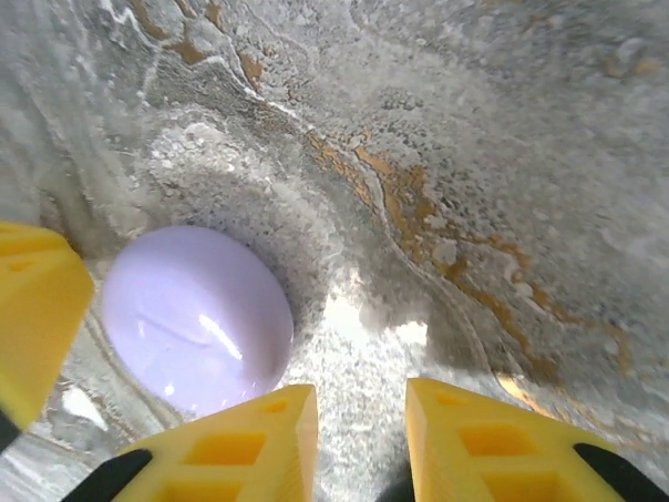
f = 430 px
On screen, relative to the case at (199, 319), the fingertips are lower.
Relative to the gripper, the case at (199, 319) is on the left.
